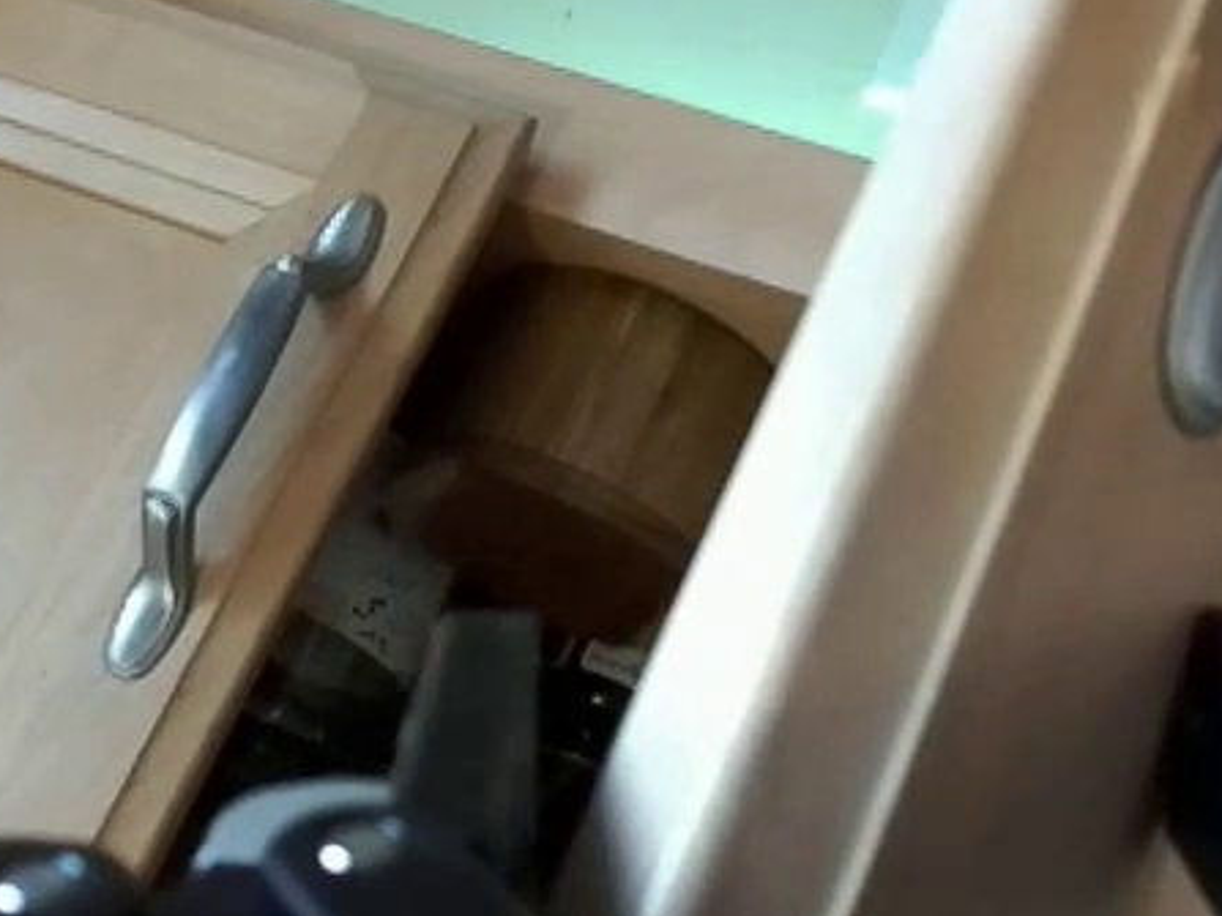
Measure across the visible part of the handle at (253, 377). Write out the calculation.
Physical span ≈ 12.3 cm
Edge pixels: (104, 666), (347, 197)
Span in the image = sqrt((347 - 104)^2 + (666 - 197)^2) = 528 px
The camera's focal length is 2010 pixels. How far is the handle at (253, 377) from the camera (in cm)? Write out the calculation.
Distance = focal length * physical span / span in the image = 2010 * 12.3 / 528 = 46.8 cm
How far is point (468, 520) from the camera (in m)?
0.530
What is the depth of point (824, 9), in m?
0.875
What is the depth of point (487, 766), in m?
0.135
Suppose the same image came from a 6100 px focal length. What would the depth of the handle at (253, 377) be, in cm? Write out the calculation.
Distance = focal length * physical span / span in the image = 6100 * 12.3 / 528 = 142.1 cm
